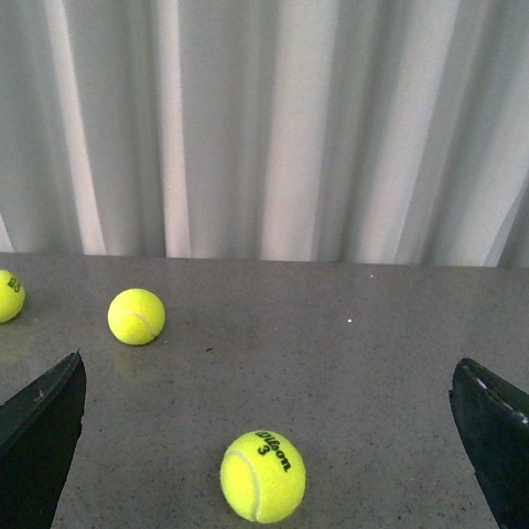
In the photo, does the fuzzy yellow-green tennis ball seen at (263, 475) appear to the left of the hand? Yes or no?
Answer:
no
What is the up/down distance the TCP must travel in the tool frame to align with the fuzzy yellow-green tennis ball seen at (263, 475)? Report lengths in inches. Reply in plain English.
Answer:
Jog 8.8 inches down.
How far does the hand have to reach forward to get level with the fuzzy yellow-green tennis ball seen at (263, 475)? Report lengths in inches. Reply in plain English.
Answer:
The fuzzy yellow-green tennis ball seen at (263, 475): 5.0 inches.
